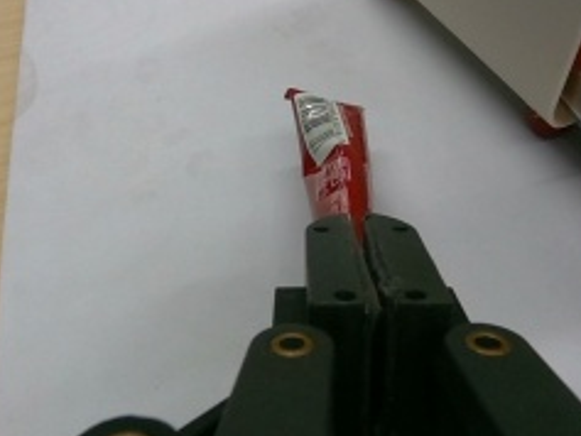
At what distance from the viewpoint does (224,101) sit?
8.48 inches

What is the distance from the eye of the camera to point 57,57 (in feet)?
0.81

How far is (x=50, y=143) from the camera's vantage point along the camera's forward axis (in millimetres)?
208

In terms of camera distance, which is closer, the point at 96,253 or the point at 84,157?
the point at 96,253

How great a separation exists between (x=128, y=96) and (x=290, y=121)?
70 mm

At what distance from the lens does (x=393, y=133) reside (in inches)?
7.67

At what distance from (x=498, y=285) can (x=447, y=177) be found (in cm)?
4.4

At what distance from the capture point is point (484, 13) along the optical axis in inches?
7.06

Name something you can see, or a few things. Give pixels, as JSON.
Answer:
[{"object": "sachet", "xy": [329, 160]}]

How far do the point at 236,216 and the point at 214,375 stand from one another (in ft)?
0.18

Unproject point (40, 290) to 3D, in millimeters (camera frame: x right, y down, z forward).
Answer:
(-76, 22, 165)

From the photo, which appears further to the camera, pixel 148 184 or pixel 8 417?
pixel 148 184

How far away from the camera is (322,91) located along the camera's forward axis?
0.702 ft

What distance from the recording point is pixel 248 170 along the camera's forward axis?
19.0cm

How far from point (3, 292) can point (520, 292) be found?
155mm

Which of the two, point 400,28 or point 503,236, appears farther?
point 400,28

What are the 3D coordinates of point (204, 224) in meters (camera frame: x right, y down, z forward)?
(-0.028, 0.002, 0.176)

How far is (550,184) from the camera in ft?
0.57
